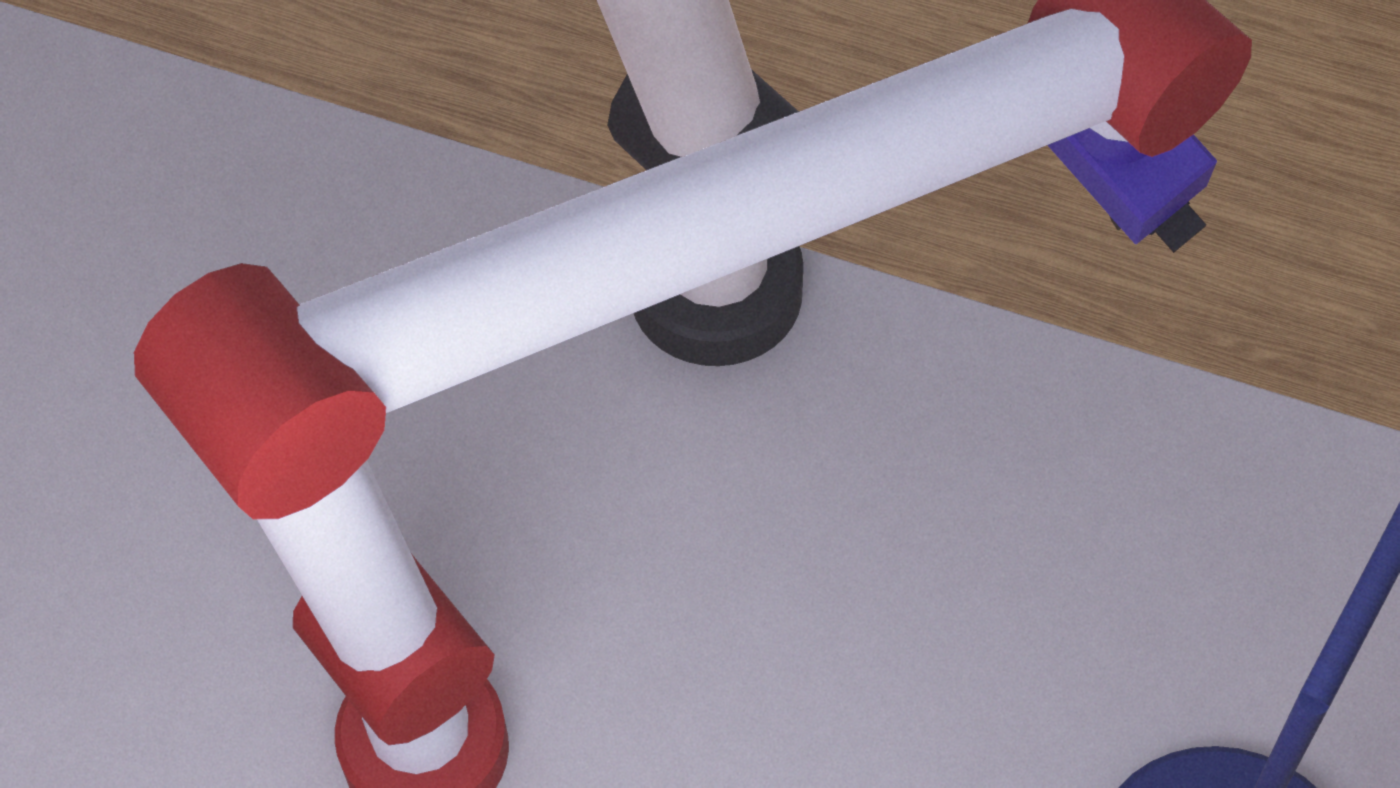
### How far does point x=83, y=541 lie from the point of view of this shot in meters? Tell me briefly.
About 1.35 meters.

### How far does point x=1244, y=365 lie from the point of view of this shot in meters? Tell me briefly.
About 2.23 meters.

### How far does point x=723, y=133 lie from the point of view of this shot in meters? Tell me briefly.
About 1.23 meters.

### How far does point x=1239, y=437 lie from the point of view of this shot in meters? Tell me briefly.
About 1.37 meters.

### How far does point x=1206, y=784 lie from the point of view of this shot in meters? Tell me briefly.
About 1.25 meters.

